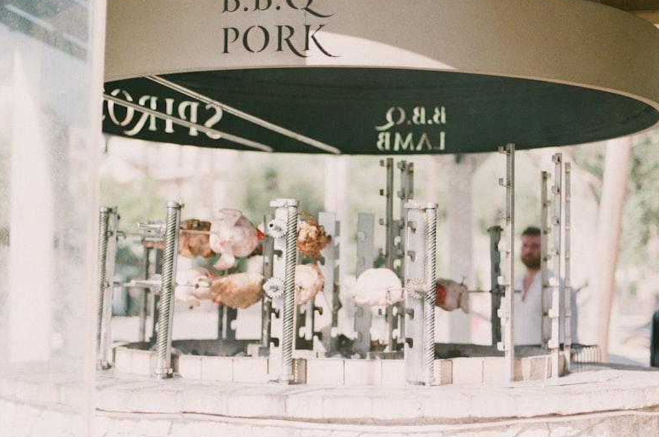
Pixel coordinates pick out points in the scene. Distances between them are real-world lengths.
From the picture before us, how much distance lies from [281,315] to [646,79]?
65.1 inches

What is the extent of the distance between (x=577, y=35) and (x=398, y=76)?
234cm

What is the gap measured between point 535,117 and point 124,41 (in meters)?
2.58

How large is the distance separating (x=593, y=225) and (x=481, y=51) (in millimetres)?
12401

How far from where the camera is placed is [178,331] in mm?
26240

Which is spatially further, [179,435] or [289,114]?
[289,114]

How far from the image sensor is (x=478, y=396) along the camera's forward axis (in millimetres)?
3441

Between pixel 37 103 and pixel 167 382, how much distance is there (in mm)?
1815

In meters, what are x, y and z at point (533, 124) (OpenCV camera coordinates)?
(1.12, -0.51, 5.10)

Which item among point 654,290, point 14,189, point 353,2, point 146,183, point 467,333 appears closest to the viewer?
point 14,189

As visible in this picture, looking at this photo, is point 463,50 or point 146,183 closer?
point 463,50

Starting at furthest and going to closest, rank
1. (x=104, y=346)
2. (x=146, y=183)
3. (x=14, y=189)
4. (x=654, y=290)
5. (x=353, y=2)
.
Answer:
(x=146, y=183) > (x=654, y=290) > (x=104, y=346) > (x=353, y=2) > (x=14, y=189)

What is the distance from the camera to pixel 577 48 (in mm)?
3224

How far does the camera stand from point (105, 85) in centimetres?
460

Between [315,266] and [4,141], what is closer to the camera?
[4,141]

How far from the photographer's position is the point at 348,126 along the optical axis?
19.7 feet

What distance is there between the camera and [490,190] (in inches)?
775

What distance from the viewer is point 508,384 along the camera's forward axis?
151 inches

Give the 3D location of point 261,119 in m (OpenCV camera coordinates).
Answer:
(-0.41, -0.60, 5.66)

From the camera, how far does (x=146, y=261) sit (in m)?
4.83

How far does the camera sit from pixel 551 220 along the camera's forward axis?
15.2 ft

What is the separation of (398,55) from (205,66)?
2.08 ft

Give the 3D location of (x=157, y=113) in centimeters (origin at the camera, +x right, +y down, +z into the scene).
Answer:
(-83, -51, 455)
